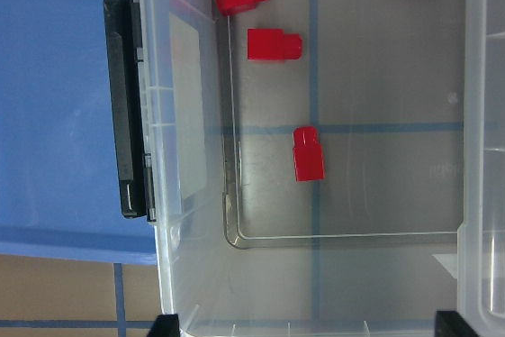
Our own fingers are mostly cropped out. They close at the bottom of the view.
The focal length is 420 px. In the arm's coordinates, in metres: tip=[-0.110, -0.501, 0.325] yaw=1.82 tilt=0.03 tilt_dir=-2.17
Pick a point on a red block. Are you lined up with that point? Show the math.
Red block: at (309, 158)
Where the gripper would land: (291, 195)
Gap right in the picture: about 0.019 m
Gap up in the picture: about 0.046 m
Picture right, in the arm's axes = (cos(yaw), sin(yaw)) = (cos(1.82), sin(1.82)) = (-0.247, 0.969)
Picture up, in the arm's axes = (-sin(yaw), cos(yaw)) = (-0.969, -0.247)
Move = gap right * picture right + gap up * picture up = 0.019 * (-0.247, 0.969) + 0.046 * (-0.969, -0.247) = (-0.049, 0.007) m
New position = tip + move = (-0.110, -0.501) + (-0.049, 0.007) = (-0.159, -0.494) m
Length of the move = sqrt((-0.049)^2 + 0.007^2) = 0.049 m
Lined up (within 0.02 m)? 0.049 >= 0.02, so no
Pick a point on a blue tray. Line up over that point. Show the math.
Blue tray: at (50, 204)
Where the gripper would land: (291, 195)
Gap right in the picture: about -0.285 m
Gap up in the picture: about -0.007 m
Picture right, in the arm's axes = (cos(yaw), sin(yaw)) = (cos(1.82), sin(1.82)) = (-0.247, 0.969)
Picture up, in the arm's axes = (-sin(yaw), cos(yaw)) = (-0.969, -0.247)
Move = gap right * picture right + gap up * picture up = -0.285 * (-0.247, 0.969) + (-0.007) * (-0.969, -0.247) = (0.077, -0.274) m
New position = tip + move = (-0.110, -0.501) + (0.077, -0.274) = (-0.033, -0.775) m
Length of the move = sqrt(0.077^2 + (-0.274)^2) = 0.285 m
Lined up to begin with (within 0.02 m)? 0.285 >= 0.02, so no
